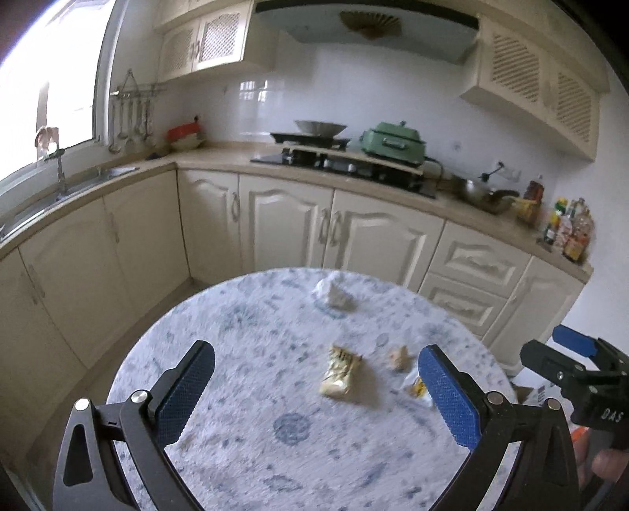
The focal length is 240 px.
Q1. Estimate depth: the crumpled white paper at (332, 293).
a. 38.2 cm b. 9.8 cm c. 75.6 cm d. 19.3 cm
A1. a. 38.2 cm

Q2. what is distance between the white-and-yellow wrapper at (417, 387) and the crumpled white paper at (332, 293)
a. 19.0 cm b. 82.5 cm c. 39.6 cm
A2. a. 19.0 cm

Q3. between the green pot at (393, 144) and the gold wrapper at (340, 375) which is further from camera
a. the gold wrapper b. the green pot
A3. b. the green pot

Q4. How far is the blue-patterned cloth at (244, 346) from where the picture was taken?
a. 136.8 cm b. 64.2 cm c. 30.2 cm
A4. c. 30.2 cm

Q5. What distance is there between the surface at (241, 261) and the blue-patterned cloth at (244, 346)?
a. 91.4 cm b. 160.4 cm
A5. a. 91.4 cm

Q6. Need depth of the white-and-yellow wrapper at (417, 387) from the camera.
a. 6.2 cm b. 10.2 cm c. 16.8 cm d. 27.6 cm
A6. d. 27.6 cm

